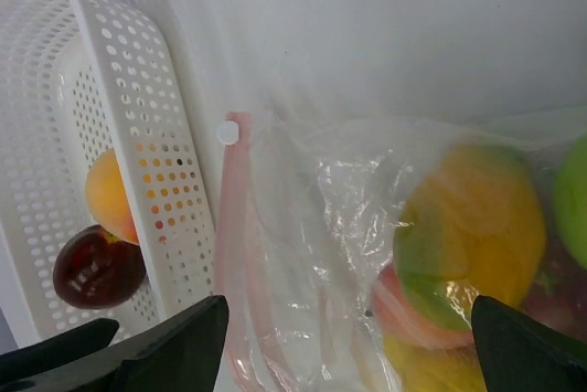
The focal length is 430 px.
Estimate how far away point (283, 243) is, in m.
0.35
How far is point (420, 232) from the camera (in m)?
0.19
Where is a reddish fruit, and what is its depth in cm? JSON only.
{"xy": [99, 269], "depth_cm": 39.3}
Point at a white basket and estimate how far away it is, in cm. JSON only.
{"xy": [97, 43], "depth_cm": 28.7}
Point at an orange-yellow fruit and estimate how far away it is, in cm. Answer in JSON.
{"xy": [107, 200], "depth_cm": 31.9}
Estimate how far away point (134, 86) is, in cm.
31.6
